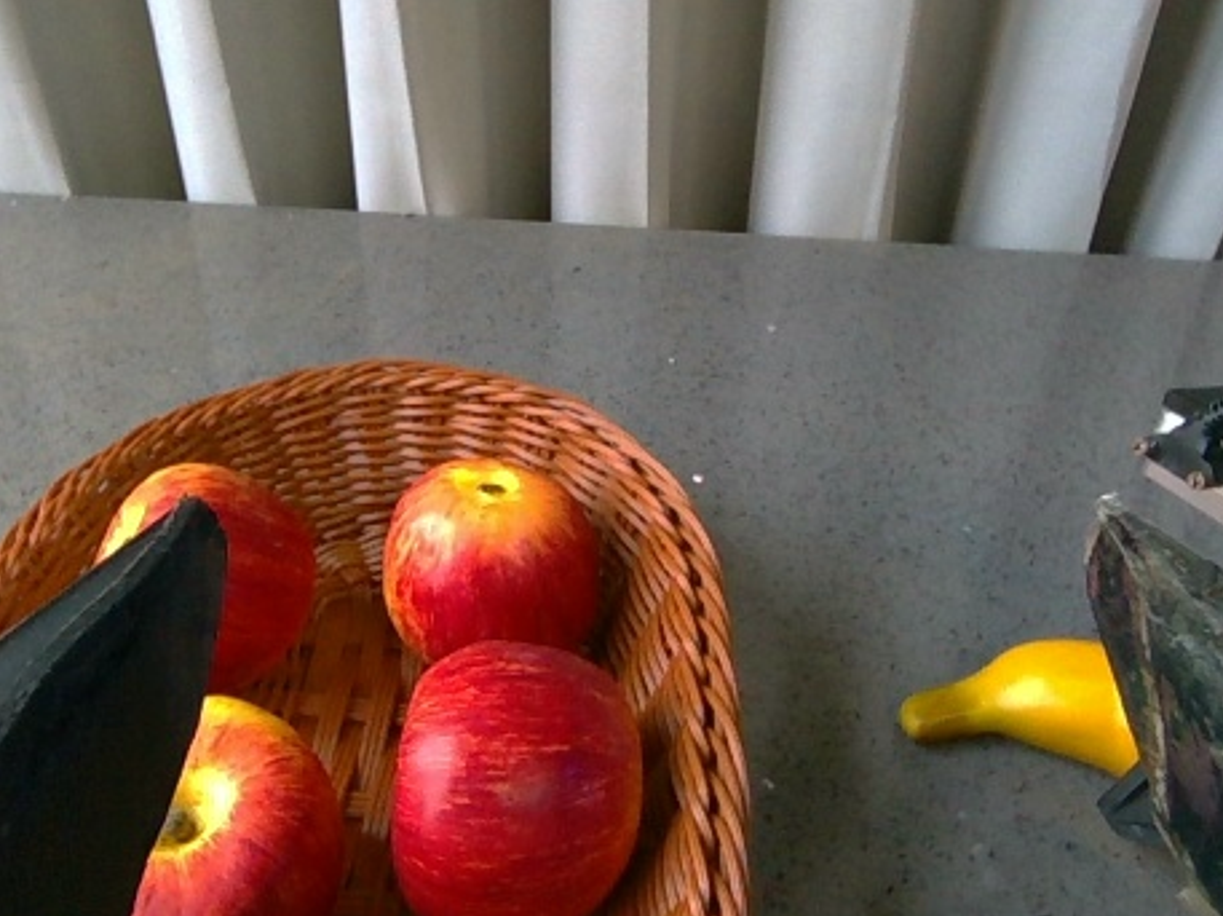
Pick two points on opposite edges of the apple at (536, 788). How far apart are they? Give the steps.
Real size ≈ 6.1 cm
Edge pixels: (394, 788), (640, 788)
Size in the image = 640 - 394 = 246 px
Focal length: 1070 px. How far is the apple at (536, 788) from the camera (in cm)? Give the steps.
Distance from the camera = focal length * real size / size in the image = 1070 * 6.1 / 246 = 26.5 cm
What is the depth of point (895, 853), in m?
0.33
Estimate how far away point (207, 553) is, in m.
0.10
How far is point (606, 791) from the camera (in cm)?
26.0
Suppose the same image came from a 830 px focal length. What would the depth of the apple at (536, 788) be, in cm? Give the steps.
Distance from the camera = focal length * real size / size in the image = 830 * 6.1 / 246 = 20.6 cm
